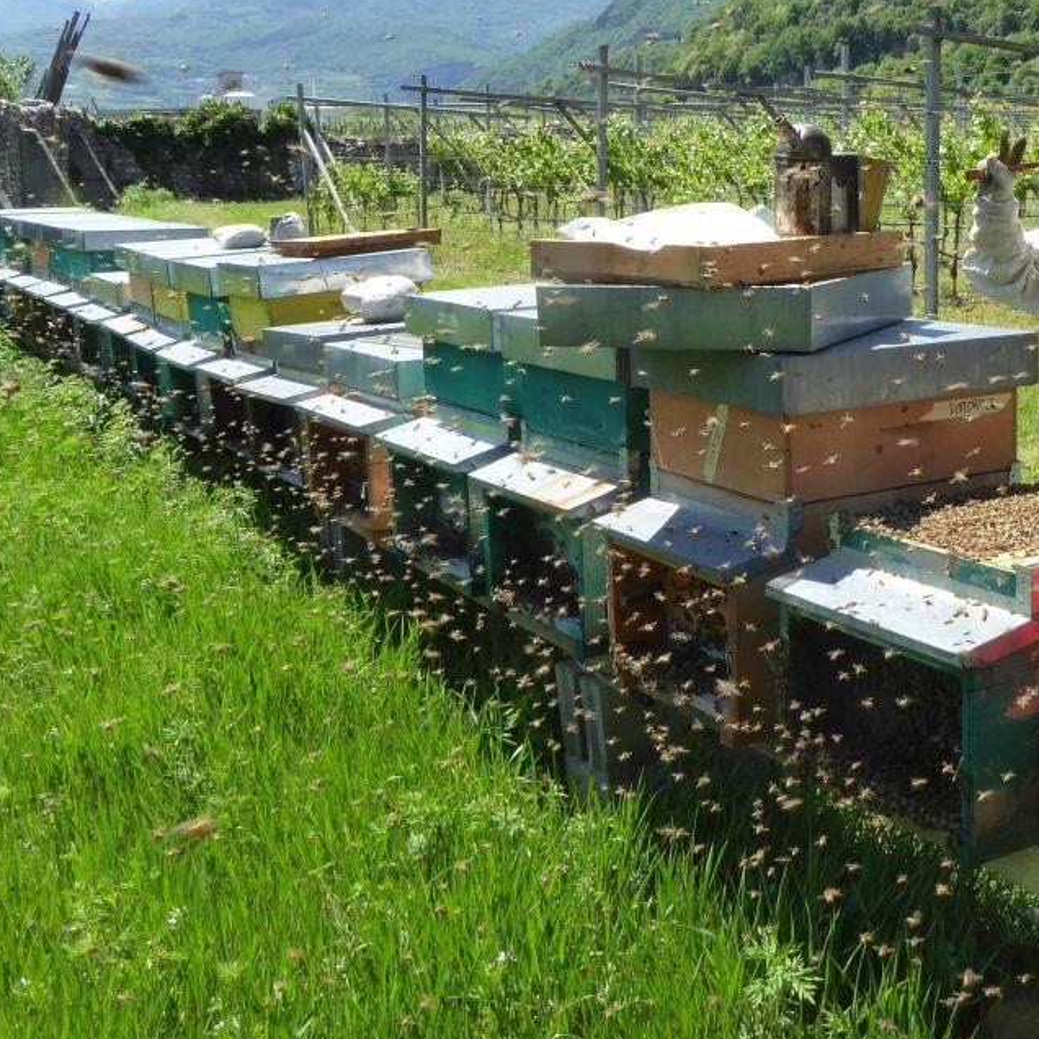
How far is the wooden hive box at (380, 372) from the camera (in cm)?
507.6
